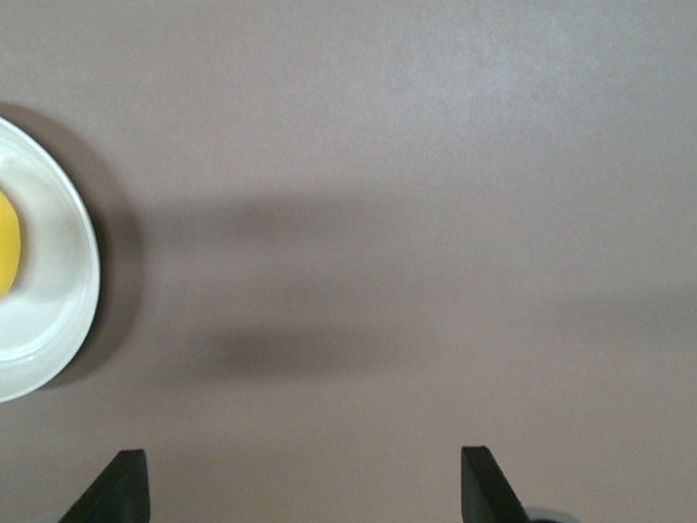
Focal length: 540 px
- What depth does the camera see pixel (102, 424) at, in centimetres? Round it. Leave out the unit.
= 38
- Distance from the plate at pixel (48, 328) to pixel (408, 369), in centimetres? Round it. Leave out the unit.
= 24
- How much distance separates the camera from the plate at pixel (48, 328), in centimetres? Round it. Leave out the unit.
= 36
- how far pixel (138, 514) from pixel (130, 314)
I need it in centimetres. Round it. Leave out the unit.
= 24
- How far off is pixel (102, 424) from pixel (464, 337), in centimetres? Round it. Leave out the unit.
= 26
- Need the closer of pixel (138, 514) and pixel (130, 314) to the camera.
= pixel (138, 514)
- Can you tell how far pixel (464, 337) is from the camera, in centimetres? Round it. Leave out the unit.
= 35
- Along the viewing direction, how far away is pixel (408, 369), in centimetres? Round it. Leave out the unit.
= 36
